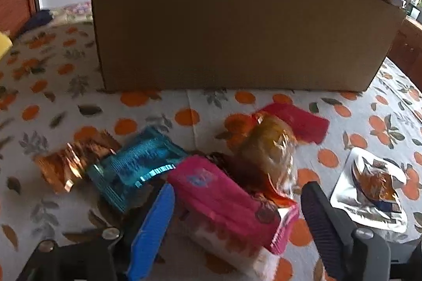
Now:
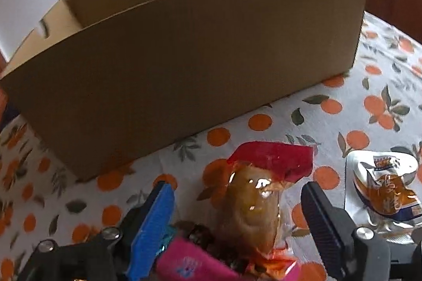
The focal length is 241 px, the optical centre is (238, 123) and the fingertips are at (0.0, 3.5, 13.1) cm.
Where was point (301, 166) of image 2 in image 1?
[315, 133]
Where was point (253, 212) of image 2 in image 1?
[275, 147]
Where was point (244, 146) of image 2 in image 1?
[269, 106]
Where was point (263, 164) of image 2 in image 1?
[286, 120]
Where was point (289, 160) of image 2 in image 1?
[307, 126]
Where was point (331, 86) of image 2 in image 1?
[345, 97]
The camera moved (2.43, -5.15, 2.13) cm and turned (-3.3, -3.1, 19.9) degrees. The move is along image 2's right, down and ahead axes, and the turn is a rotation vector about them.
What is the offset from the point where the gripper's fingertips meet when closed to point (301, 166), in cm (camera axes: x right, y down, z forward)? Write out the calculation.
Same point in image 1: (315, 133)
Lens distortion: small
Corrected for the turn = (315, 133) rotated by (3.3, 3.1, -19.9) degrees = (326, 90)
Parallax in y = 90 - 166 = -76 px
Pixels from centre = 90 - 123 = -33 px
Depth = (focal length * move down - pixels from centre * move ahead) / parallax = (241 * (-5.15) - (-33) * 2.13) / (-76) = (-1241.15 - (-70.29)) / (-76) = -1170.86 / (-76) = 15.4 cm
Right of the camera ~ 4.1 cm
Down from the camera ~ 2.9 cm
Offset = (right, down, depth) - fingertips = (4.1, 2.9, 15.4) - (0.0, 3.5, 13.1) = (4.1, -0.6, 2.3) cm
Between the fingers? no
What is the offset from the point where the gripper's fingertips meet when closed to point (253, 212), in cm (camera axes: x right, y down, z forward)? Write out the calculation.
Same point in image 1: (275, 147)
Lens distortion: small
Corrected for the turn = (275, 147) rotated by (3.3, 3.1, -19.9) degrees = (292, 117)
Parallax in y = 117 - 212 = -95 px
Pixels from centre = 117 - 123 = -6 px
Depth = (focal length * move down - pixels from centre * move ahead) / parallax = (241 * (-5.15) - (-6) * 2.13) / (-95) = (-1241.15 - (-12.78)) / (-95) = -1228.37 / (-95) = 12.9 cm
Right of the camera ~ 0.9 cm
Down from the camera ~ 5.0 cm
Offset = (right, down, depth) - fingertips = (0.9, 5.0, 12.9) - (0.0, 3.5, 13.1) = (0.9, 1.5, -0.2) cm
Between the fingers? maybe
